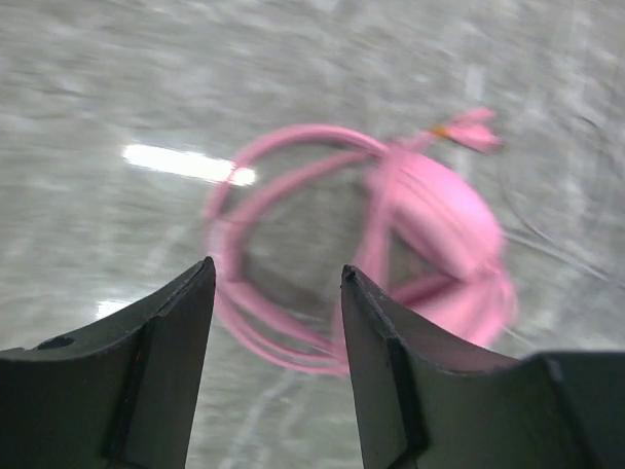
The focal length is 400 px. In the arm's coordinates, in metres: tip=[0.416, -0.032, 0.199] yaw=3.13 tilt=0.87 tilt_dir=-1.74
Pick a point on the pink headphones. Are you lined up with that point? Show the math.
Pink headphones: pixel (420, 201)
Going straight down, the gripper lands at: (248, 240)
Error right in the picture: about 0.098 m
Error up in the picture: about 0.031 m
Picture right, in the arm's axes = (cos(yaw), sin(yaw)) = (cos(3.13), sin(3.13)) = (-1.000, 0.012)
Picture up, in the arm's axes = (-sin(yaw), cos(yaw)) = (-0.012, -1.000)
Move = error right * picture right + error up * picture up = 0.098 * (-1.000, 0.012) + 0.031 * (-0.012, -1.000) = (-0.098, -0.030) m
New position = tip + move = (0.416, -0.032) + (-0.098, -0.030) = (0.318, -0.062) m
Distance to move = sqrt((-0.098)^2 + (-0.030)^2) = 0.102 m
Lined up (within 0.02 m)? 0.102 >= 0.02, so no
